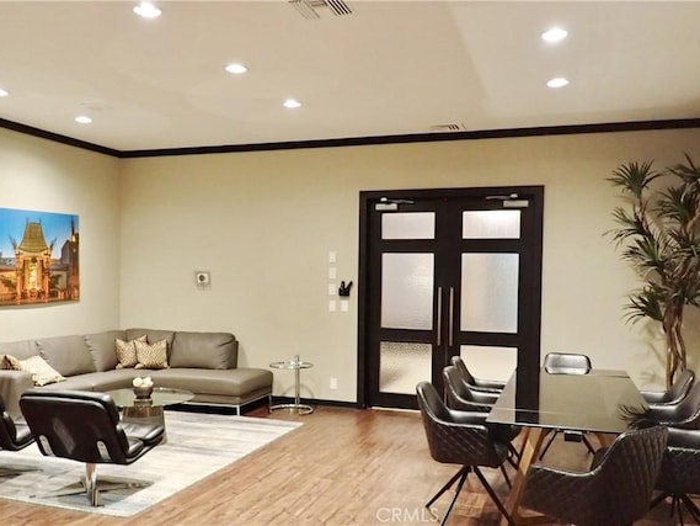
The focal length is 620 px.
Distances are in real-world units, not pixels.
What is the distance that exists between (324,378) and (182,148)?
125 inches

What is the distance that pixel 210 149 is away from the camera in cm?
726

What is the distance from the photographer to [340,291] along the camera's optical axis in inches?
266

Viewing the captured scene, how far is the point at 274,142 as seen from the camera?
6.94 m

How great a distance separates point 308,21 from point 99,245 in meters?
4.89

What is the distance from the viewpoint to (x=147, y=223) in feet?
25.0

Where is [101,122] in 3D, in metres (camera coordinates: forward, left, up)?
(6.06, 2.41, 1.36)

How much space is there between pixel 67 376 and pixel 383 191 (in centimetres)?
375

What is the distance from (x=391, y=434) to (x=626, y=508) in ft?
10.3

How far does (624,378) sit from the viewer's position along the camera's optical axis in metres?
4.62

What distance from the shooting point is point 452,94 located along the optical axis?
4875 millimetres

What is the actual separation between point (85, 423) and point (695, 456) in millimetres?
3366

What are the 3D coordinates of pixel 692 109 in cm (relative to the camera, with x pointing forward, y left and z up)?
(521, -290, 130)

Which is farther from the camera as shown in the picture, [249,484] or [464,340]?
[464,340]

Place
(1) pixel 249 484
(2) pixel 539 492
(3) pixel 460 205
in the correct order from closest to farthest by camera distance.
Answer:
1. (2) pixel 539 492
2. (1) pixel 249 484
3. (3) pixel 460 205

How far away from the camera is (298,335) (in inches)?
274

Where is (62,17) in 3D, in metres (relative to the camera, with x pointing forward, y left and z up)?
(3.49, 1.61, 1.37)

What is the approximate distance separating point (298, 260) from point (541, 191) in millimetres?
2705

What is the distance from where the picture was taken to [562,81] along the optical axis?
4497mm

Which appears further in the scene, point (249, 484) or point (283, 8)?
point (249, 484)

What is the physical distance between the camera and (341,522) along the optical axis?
367 cm

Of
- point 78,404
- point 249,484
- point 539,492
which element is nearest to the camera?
point 539,492
